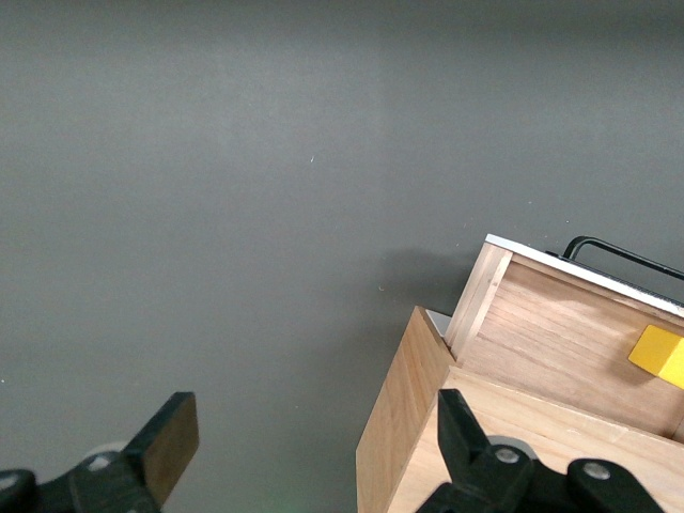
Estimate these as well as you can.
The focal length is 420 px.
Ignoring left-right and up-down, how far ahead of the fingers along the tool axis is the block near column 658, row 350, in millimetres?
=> 276 mm
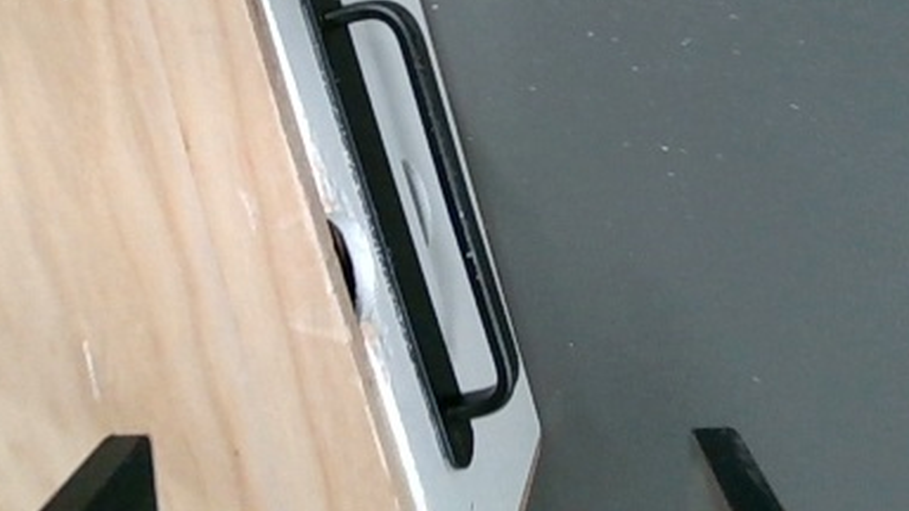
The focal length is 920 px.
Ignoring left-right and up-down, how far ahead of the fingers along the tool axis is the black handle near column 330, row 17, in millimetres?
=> 175 mm
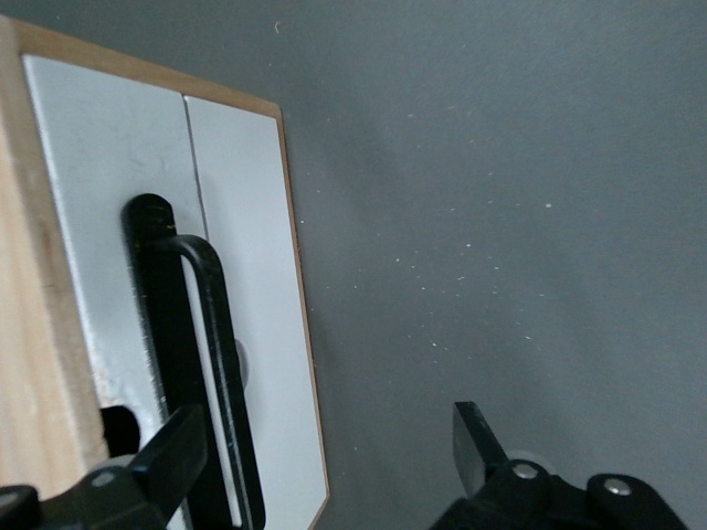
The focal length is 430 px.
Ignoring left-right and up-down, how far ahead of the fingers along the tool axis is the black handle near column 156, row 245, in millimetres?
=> 40 mm
